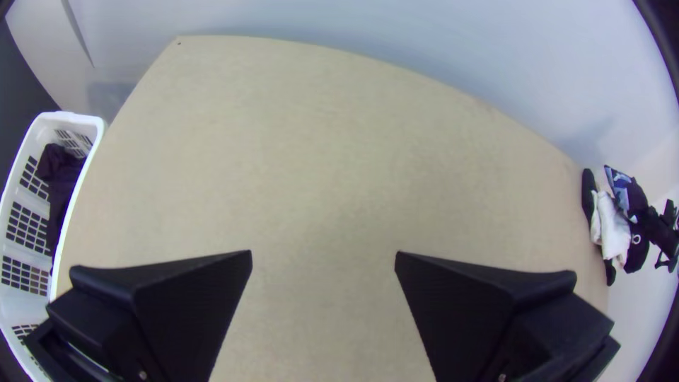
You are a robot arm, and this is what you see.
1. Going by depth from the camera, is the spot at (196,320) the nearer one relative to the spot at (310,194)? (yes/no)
yes
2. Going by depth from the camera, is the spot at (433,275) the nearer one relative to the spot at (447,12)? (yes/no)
yes
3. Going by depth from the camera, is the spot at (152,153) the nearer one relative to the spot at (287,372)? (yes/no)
no
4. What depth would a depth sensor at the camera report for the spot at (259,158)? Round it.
0.26 meters from the camera.
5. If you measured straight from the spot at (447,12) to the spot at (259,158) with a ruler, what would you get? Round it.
0.36 meters
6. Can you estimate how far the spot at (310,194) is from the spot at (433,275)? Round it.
They're about 0.19 meters apart.
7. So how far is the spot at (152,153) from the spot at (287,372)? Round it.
Somewhere around 0.29 meters.
